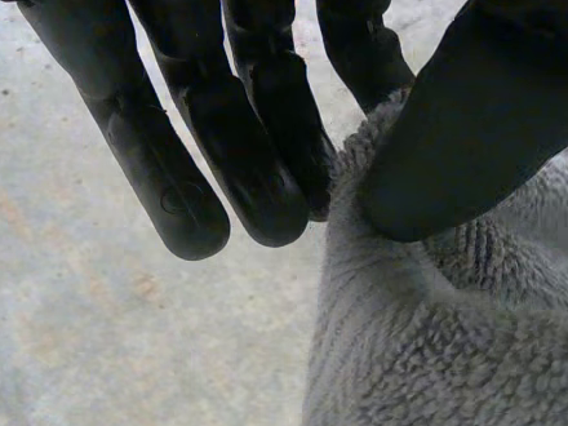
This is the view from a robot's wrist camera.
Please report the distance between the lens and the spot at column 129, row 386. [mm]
680
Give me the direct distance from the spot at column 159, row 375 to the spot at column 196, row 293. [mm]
120
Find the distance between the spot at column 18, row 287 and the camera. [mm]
699
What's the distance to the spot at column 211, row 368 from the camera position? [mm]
695
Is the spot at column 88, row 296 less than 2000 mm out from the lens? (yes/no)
yes
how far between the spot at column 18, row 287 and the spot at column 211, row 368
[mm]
276
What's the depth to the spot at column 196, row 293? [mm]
717
